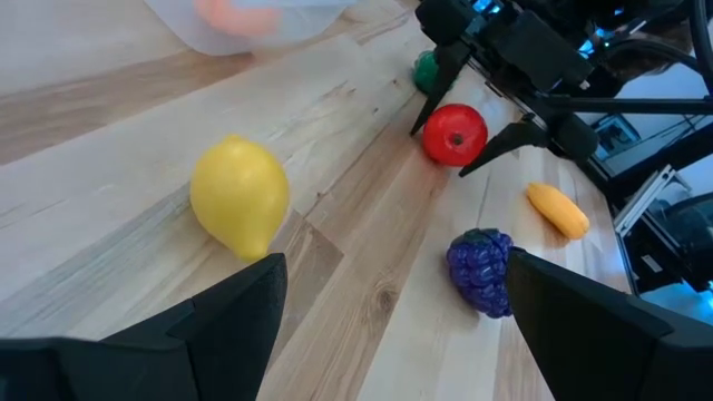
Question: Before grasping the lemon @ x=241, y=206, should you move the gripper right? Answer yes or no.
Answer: no

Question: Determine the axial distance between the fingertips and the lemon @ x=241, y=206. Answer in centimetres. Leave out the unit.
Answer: 4.4

